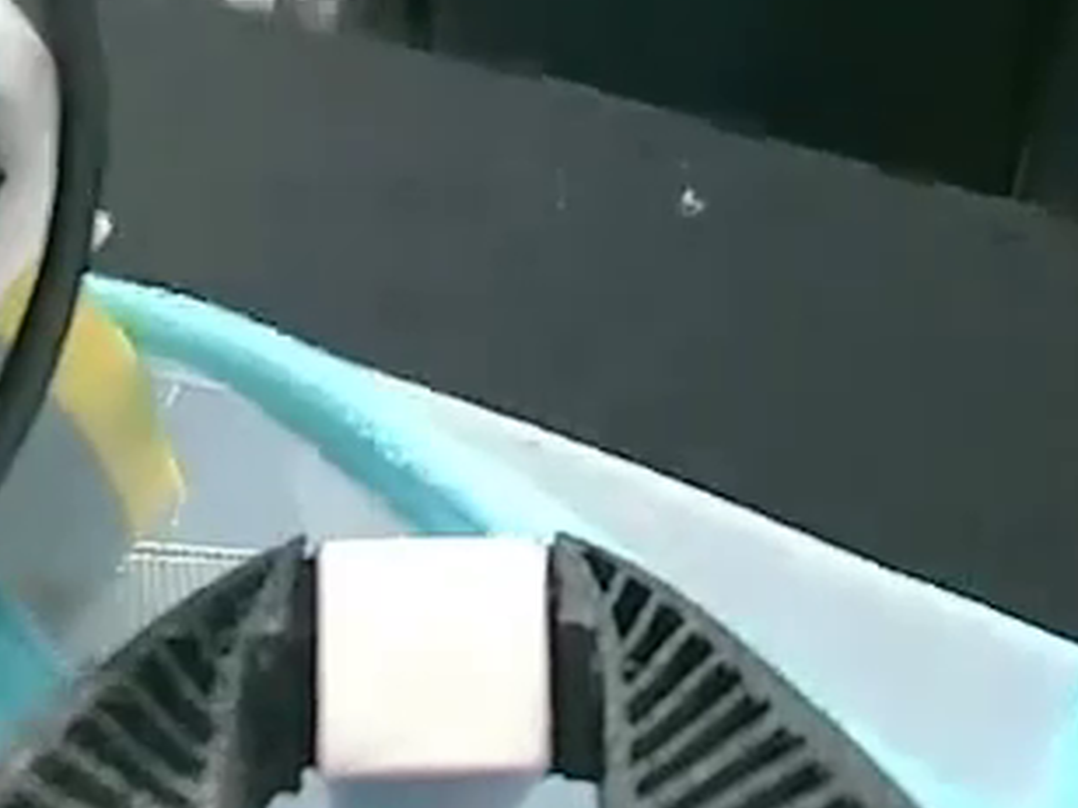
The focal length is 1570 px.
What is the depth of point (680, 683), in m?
0.109
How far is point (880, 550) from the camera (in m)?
0.330
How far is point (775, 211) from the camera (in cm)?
43.9
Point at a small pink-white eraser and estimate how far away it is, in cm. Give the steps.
Position in the image: (432, 690)
Endpoints: (316, 696), (547, 696)
Size in pixels = 547 − 316 = 231 px
True size ≈ 1.7 cm
Distance from the camera = focal length × true size / size in pixels = 1570 × 1.7 / 231 = 11.6 cm
